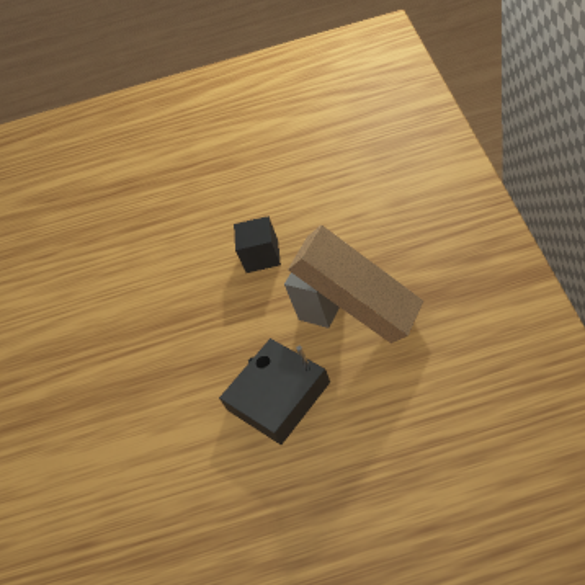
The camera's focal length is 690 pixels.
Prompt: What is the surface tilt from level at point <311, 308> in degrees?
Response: 90°

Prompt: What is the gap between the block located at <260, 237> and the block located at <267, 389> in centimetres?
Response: 12.0 cm

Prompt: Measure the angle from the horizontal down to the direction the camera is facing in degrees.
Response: 50°

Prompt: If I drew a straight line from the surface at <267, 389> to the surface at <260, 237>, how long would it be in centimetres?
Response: 19.2 cm

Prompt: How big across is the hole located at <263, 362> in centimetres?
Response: 1.5 cm

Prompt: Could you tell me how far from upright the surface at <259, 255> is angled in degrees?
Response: 0°

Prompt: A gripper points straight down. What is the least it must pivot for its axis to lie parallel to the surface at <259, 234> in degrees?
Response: 89°

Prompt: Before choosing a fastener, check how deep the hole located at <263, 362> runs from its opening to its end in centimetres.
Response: 1.9 cm

